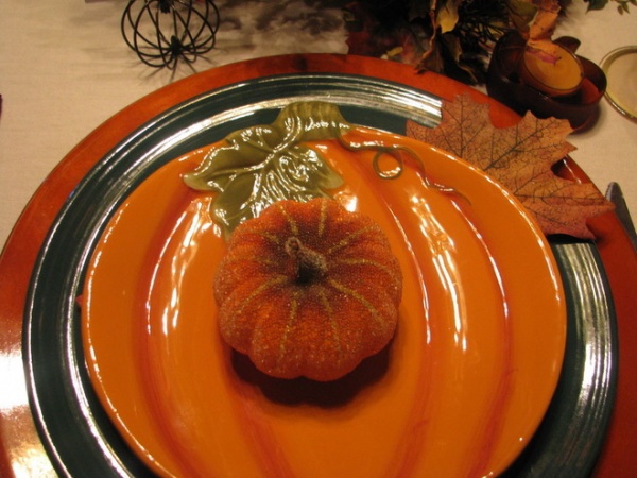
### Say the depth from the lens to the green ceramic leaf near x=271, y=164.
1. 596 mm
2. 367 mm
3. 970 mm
2

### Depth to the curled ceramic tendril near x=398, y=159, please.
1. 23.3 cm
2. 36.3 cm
2

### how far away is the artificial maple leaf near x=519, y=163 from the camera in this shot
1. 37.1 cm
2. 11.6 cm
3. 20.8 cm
1

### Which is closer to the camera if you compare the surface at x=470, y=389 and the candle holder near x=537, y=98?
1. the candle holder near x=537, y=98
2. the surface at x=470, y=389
2

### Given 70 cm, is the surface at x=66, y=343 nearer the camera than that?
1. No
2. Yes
2

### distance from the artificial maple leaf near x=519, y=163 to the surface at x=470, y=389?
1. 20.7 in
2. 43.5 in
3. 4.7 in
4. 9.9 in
3

